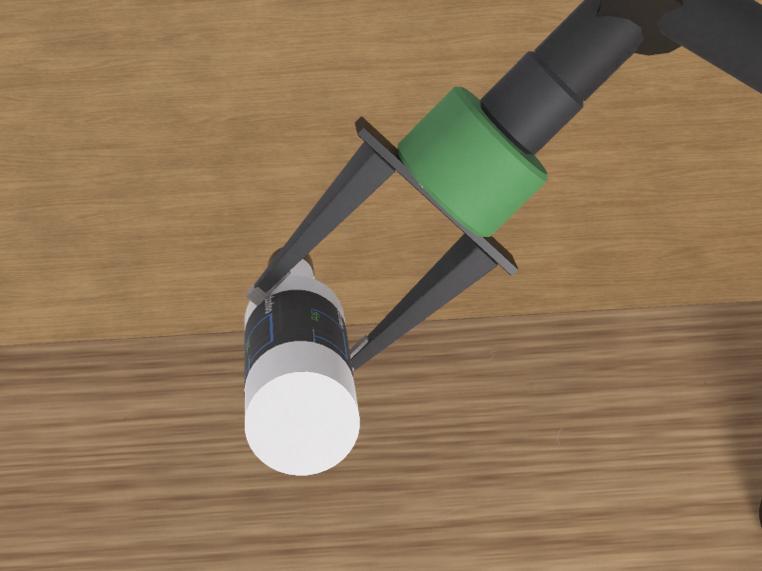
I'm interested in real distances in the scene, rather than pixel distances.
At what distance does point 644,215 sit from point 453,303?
251mm

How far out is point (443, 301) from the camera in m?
0.939

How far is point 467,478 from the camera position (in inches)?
40.66

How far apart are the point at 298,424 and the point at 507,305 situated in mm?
992

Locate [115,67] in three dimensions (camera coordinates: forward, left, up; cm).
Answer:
(200.1, 32.6, 26.9)

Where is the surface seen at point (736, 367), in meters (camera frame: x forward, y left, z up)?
(1.072, -0.234, -0.054)

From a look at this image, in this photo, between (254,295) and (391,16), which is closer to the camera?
(254,295)

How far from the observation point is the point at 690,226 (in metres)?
1.872

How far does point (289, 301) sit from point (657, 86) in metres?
1.148

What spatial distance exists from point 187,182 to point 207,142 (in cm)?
6.1

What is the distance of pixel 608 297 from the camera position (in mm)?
1824

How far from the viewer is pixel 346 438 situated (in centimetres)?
85.1

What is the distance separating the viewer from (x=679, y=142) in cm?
193.3

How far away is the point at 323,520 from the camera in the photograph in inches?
40.12

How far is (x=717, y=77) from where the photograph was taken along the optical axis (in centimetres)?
198.3

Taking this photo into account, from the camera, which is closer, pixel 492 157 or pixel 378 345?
pixel 492 157

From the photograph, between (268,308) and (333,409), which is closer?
(333,409)
